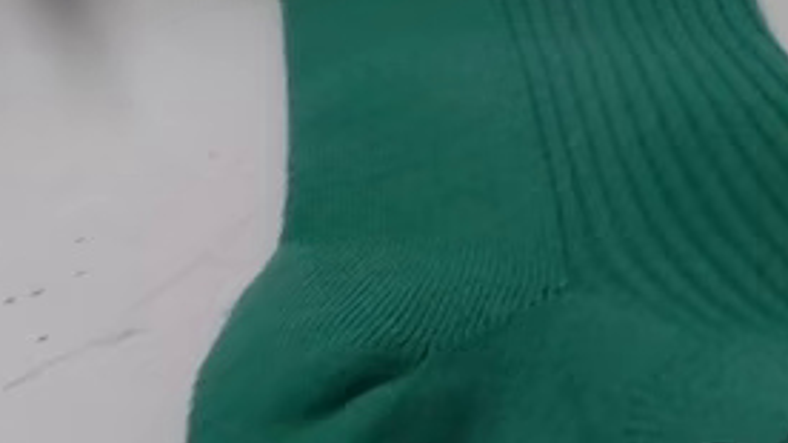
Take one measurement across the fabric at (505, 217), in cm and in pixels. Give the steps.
Physical span ~ 10.2 cm
Opposite edges: (189, 440), (766, 34)
Span in pixels = sqrt((766 - 189)**2 + (440 - 34)**2) = 706 px
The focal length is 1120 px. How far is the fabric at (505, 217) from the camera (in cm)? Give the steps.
Distance = focal length * physical span / span in pixels = 1120 * 10.2 / 706 = 16.2 cm
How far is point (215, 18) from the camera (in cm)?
20.5
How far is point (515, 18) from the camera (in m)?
0.18
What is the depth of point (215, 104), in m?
0.19
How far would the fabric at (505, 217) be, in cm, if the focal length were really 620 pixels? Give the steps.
Distance = focal length * physical span / span in pixels = 620 * 10.2 / 706 = 9.0 cm
